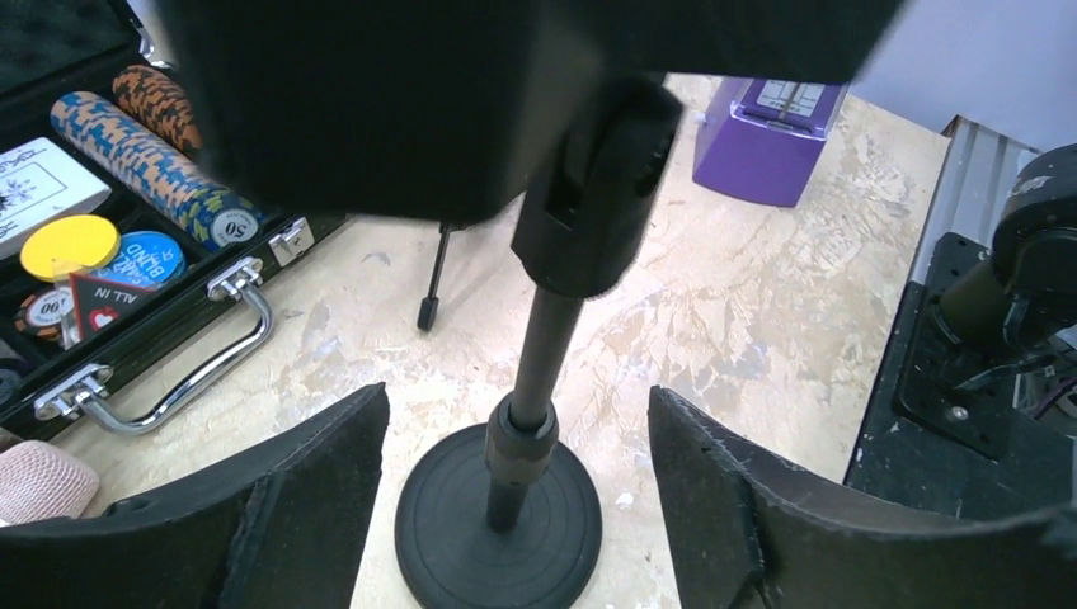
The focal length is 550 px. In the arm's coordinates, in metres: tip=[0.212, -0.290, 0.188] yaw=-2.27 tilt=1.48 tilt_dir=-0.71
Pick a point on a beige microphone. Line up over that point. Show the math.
Beige microphone: at (50, 482)
Where the gripper would land: (517, 398)
Offset right in the picture: about -0.207 m
Offset up in the picture: about 0.016 m (measured in the arm's xy plane; from this camera angle, the point appears below the landing spot)
Picture right, in the arm's axes = (cos(yaw), sin(yaw)) = (cos(-2.27), sin(-2.27)) = (-0.644, -0.765)
Picture up, in the arm's axes = (-sin(yaw), cos(yaw)) = (0.765, -0.644)
Move = offset right * picture right + offset up * picture up = -0.207 * (-0.644, -0.765) + 0.016 * (0.765, -0.644) = (0.146, 0.148) m
Goal = tip + move = (0.212, -0.290) + (0.146, 0.148) = (0.358, -0.142) m
Distance to move = sqrt(0.146^2 + 0.148^2) = 0.208 m
Lined up already (within 0.02 m)? 0.208 >= 0.02, so no
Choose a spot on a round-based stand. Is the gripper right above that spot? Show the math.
Round-based stand: at (473, 565)
Where the gripper would land: (517, 398)
Offset right in the picture: about -0.013 m
Offset up in the picture: about -0.010 m
Picture right, in the arm's axes = (cos(yaw), sin(yaw)) = (cos(-2.27), sin(-2.27)) = (-0.644, -0.765)
Picture up, in the arm's axes = (-sin(yaw), cos(yaw)) = (0.765, -0.644)
Move = offset right * picture right + offset up * picture up = -0.013 * (-0.644, -0.765) + (-0.010) * (0.765, -0.644) = (0.001, 0.016) m
Goal = tip + move = (0.212, -0.290) + (0.001, 0.016) = (0.213, -0.274) m
Distance to move = sqrt(0.001^2 + 0.016^2) = 0.016 m
Lined up (within 0.02 m)? 0.016 < 0.02, so yes
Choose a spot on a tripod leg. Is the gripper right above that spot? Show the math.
Tripod leg: at (428, 310)
Where the gripper would land: (517, 398)
Offset right in the picture: about -0.052 m
Offset up in the picture: about 0.138 m
Picture right, in the arm's axes = (cos(yaw), sin(yaw)) = (cos(-2.27), sin(-2.27)) = (-0.644, -0.765)
Picture up, in the arm's axes = (-sin(yaw), cos(yaw)) = (0.765, -0.644)
Move = offset right * picture right + offset up * picture up = -0.052 * (-0.644, -0.765) + 0.138 * (0.765, -0.644) = (0.139, -0.049) m
Goal = tip + move = (0.212, -0.290) + (0.139, -0.049) = (0.351, -0.339) m
Distance to move = sqrt(0.139^2 + (-0.049)^2) = 0.147 m
Lined up (within 0.02 m)? 0.147 >= 0.02, so no
